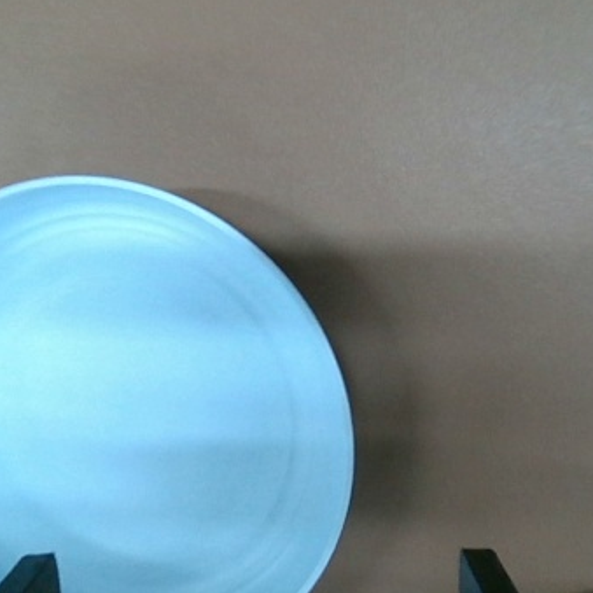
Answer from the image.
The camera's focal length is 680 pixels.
The in-plane displacement between the gripper axis and the blue plate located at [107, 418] amounts to 0.070 m left and 0.004 m up.
In this image, the depth of the blue plate is roughly 0.280 m.
